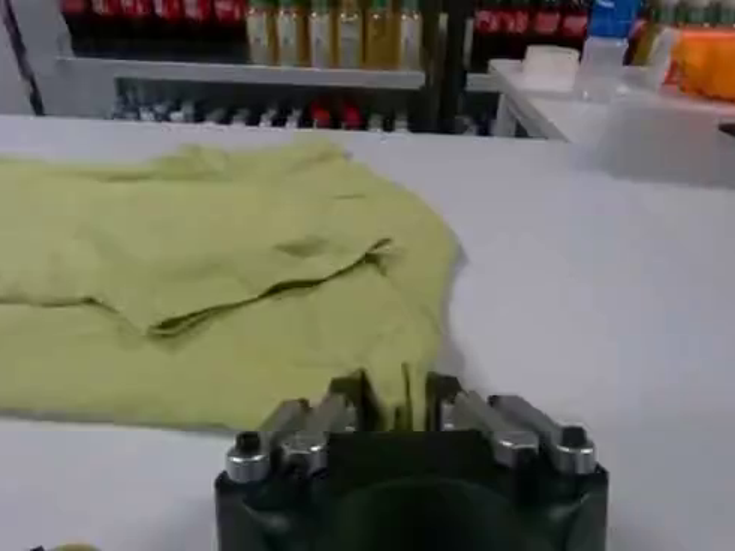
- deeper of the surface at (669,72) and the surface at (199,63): the surface at (199,63)
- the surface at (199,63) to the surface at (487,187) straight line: 39 inches
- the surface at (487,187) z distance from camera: 18 inches
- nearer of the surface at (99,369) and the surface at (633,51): the surface at (99,369)
